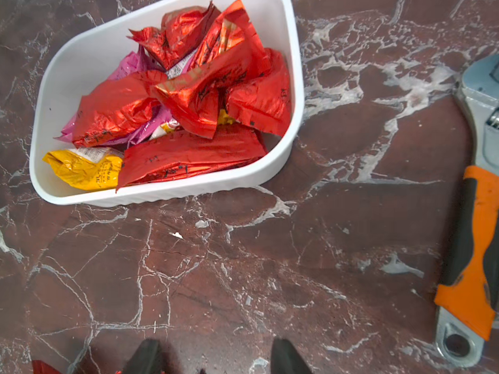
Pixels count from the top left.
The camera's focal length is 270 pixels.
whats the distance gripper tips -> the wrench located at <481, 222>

Roughly 193 mm.

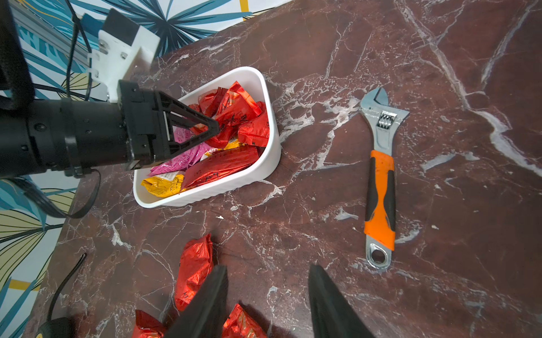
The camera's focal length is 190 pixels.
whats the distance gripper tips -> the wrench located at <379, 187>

Roughly 173 mm.

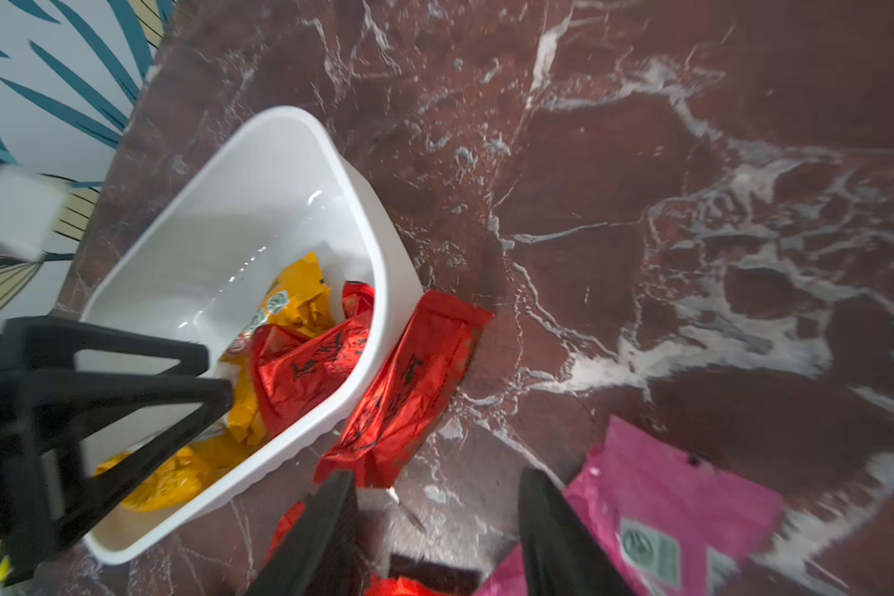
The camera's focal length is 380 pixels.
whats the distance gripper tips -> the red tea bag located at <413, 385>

Roughly 84 mm.

